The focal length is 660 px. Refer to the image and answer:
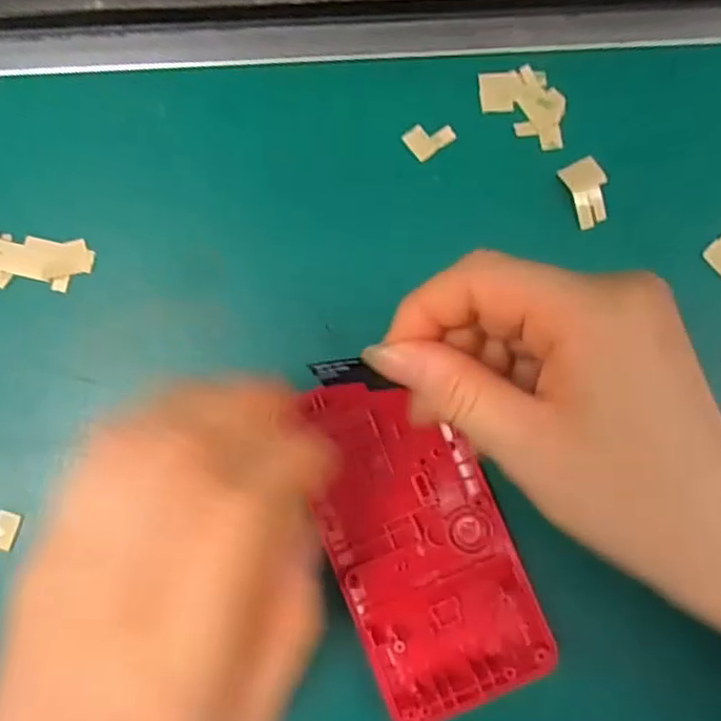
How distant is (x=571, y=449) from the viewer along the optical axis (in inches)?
6.80

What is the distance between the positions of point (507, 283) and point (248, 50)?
15.8 centimetres

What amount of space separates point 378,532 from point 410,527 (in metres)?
0.012

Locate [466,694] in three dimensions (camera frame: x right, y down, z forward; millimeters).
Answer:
(36, 114, 227)

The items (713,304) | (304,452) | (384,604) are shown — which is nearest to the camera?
(304,452)

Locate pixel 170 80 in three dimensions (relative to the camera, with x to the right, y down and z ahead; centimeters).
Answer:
(-7.5, -11.0, 26.1)

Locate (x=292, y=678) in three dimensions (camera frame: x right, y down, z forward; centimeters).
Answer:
(-1.7, 8.2, 17.1)

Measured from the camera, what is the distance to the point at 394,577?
0.775 feet

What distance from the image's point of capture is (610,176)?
0.866 ft

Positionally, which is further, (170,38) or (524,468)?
(170,38)

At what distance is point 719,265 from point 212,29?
22.2 centimetres

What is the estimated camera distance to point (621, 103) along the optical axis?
0.872ft

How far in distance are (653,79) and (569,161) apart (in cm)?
4.8

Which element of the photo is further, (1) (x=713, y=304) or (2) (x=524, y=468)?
(1) (x=713, y=304)

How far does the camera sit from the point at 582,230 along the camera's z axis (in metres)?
0.263

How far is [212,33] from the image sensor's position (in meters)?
0.264

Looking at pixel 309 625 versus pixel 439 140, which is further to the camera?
pixel 439 140

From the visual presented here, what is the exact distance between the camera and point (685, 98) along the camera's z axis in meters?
0.266

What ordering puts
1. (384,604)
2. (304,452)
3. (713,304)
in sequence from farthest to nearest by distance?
1. (713,304)
2. (384,604)
3. (304,452)

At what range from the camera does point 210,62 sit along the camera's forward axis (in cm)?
26.2

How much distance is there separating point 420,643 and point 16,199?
22.4cm

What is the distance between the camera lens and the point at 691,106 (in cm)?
26.6

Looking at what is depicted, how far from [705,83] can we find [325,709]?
29.4 cm
